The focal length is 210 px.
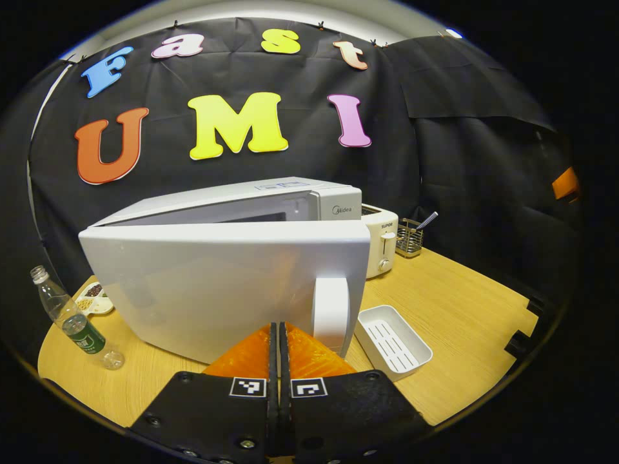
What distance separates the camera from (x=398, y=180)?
2.863 ft

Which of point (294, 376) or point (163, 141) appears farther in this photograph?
point (163, 141)

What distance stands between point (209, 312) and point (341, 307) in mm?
112

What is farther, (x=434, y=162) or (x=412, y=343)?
(x=434, y=162)

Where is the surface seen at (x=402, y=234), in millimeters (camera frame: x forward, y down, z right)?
(535, 6, 260)

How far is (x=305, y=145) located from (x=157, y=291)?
28.21 inches

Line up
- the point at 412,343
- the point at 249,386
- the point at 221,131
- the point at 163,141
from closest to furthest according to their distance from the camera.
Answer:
the point at 249,386 < the point at 412,343 < the point at 163,141 < the point at 221,131

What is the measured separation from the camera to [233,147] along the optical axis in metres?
0.603

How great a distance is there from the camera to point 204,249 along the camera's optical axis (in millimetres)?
121

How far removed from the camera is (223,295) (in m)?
0.138

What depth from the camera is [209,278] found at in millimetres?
131

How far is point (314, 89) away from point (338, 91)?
110mm

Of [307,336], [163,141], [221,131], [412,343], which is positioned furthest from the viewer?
[221,131]

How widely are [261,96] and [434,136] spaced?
0.850 metres

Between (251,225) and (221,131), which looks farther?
(221,131)

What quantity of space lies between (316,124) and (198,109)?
440mm

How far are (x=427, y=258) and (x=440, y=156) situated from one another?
695 mm

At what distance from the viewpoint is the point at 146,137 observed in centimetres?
43.8

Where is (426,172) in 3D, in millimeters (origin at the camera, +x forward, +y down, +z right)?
(869, -332, 592)

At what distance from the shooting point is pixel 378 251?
16.43 inches

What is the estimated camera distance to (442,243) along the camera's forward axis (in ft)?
3.195

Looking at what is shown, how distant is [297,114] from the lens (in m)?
0.662

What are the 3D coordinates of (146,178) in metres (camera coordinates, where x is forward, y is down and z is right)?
(0.476, -0.199, -0.506)
